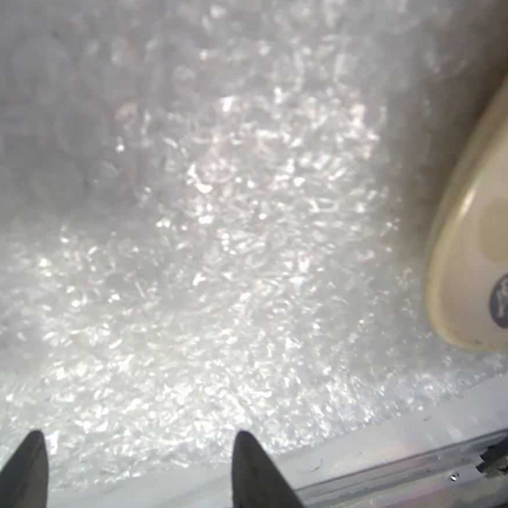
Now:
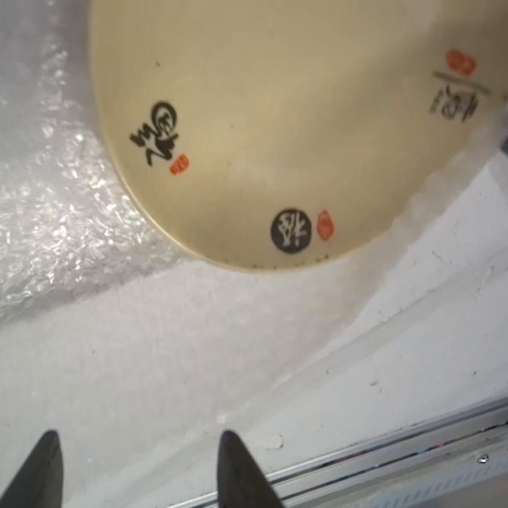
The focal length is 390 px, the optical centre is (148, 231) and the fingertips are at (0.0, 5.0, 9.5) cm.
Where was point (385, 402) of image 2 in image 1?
[424, 432]
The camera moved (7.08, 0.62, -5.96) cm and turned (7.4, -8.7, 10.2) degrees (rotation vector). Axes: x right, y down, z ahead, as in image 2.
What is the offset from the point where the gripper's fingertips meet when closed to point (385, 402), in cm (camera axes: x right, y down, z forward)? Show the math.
Same point in image 1: (424, 432)
Lens distortion: small
Without the rotation = (424, 432) rotated by (-7.4, 8.7, -10.2) degrees = (599, 465)
Shift in x = 599 - 385 = 214 px
Pixels from centre = 599 - 148 = 451 px
Depth = (focal length · move right - pixels from centre · move ahead) / shift = (390 · 7.08 - 451 · (-5.96)) / 214 = (2761.2 - (-2687.96)) / 214 = 5449.16 / 214 = 25.5 cm
Right of the camera ≈ 15.6 cm
Down from the camera ≈ 10.5 cm
Offset = (right, down, depth) - fingertips = (15.6, 10.5, 25.5) - (0.0, 5.0, 9.5) = (15.6, 5.5, 16.0) cm
Between the fingers? no
